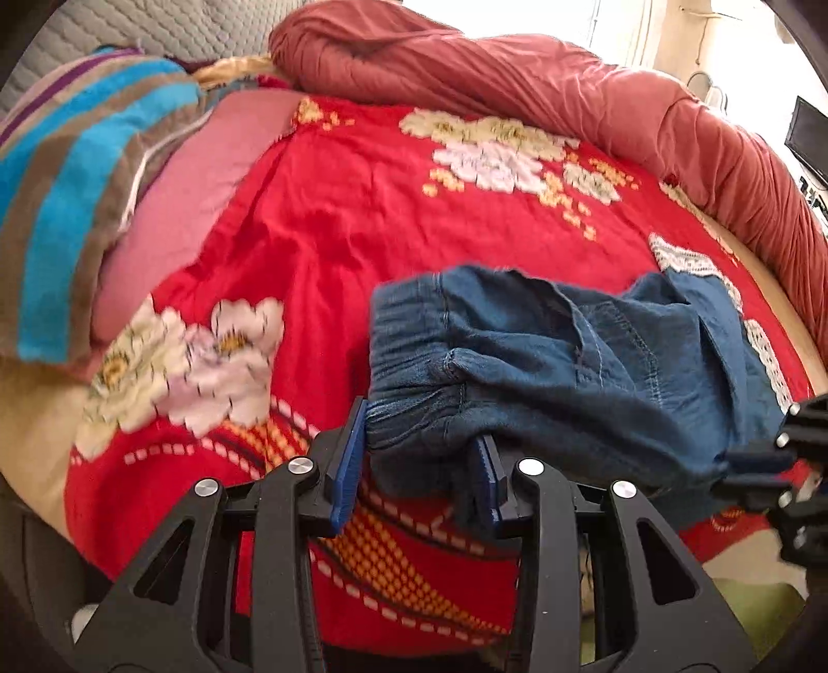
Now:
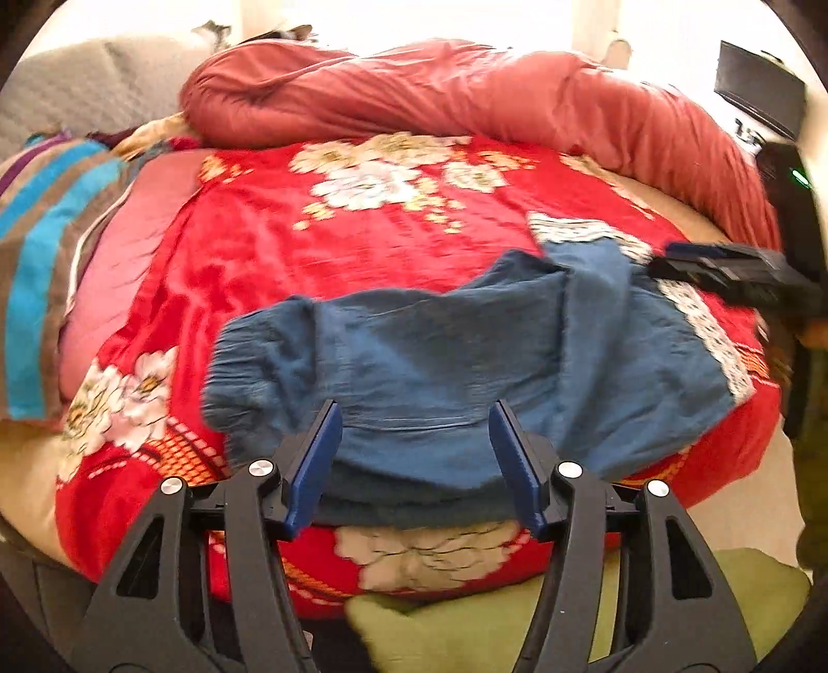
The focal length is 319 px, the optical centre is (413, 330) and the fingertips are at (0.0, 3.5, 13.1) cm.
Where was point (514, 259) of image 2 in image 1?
[657, 282]
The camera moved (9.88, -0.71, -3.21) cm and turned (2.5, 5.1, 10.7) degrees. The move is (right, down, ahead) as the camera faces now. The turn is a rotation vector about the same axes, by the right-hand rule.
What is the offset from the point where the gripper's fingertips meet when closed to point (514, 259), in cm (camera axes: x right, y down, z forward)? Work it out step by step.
Match in image 1: (657, 282)
Lens distortion: too large to triangulate
Depth by eye: about 29.2 cm
Right of the camera: about 9.8 cm
Down from the camera: about -6.8 cm
Offset = (right, down, depth) - fingertips = (9.8, -6.8, 29.2) - (0.0, 3.5, 13.1) = (9.8, -10.3, 16.1) cm
Would the fingertips close on that exact spot? no
